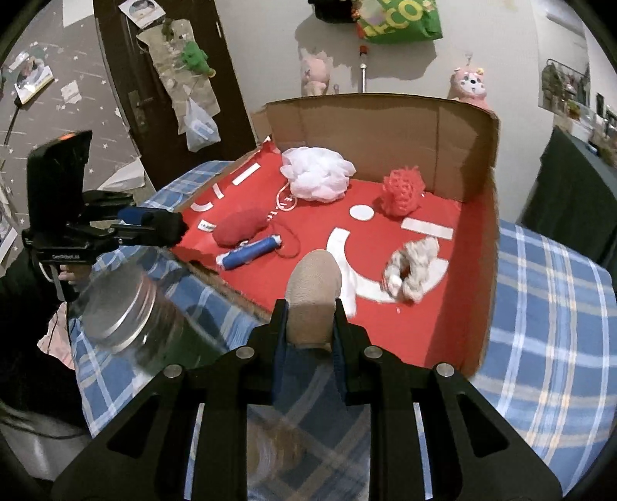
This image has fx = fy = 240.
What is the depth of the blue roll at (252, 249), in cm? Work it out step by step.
Actual size ≈ 7.8 cm
Edges: (218, 265), (280, 237)
Size in the image = √((280 - 218)² + (265 - 237)²) = 68 px
Depth = focal length × actual size / size in the image = 240 × 7.8 / 68 = 27.5 cm
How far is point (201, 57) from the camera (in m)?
0.95
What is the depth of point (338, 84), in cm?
100.9
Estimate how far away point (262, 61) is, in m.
1.12
